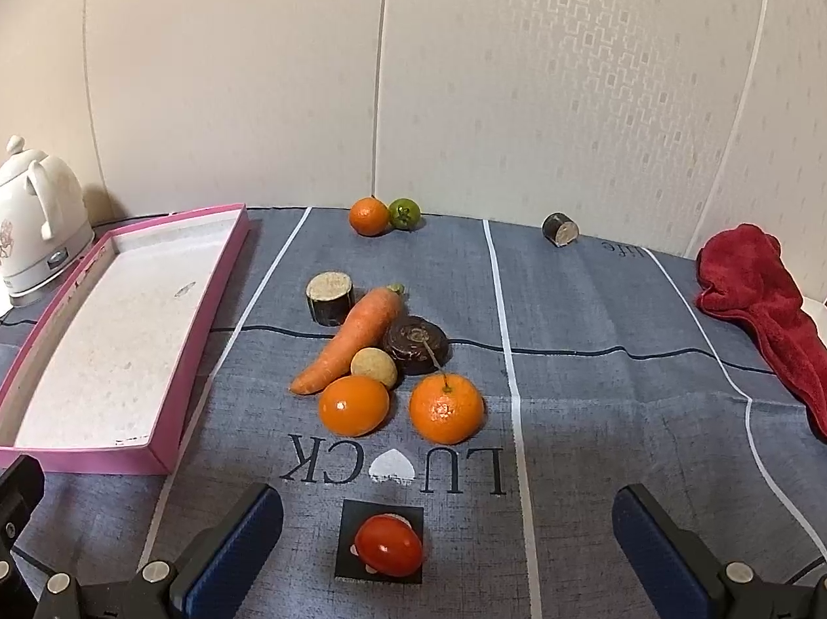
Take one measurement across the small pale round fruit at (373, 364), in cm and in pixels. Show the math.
Actual span ≈ 2.7 cm
Opposite edges: (354, 357), (396, 373)
Apparent span = √((396 - 354)² + (373 - 357)²) = 45 px
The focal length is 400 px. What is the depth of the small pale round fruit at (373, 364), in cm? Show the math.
Depth = focal length · actual span / apparent span = 400 · 2.7 / 45 = 24.0 cm
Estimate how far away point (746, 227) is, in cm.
34.8
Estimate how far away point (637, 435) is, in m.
0.236
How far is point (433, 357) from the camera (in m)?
0.248
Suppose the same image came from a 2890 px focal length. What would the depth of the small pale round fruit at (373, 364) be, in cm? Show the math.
Depth = focal length · actual span / apparent span = 2890 · 2.7 / 45 = 173.4 cm
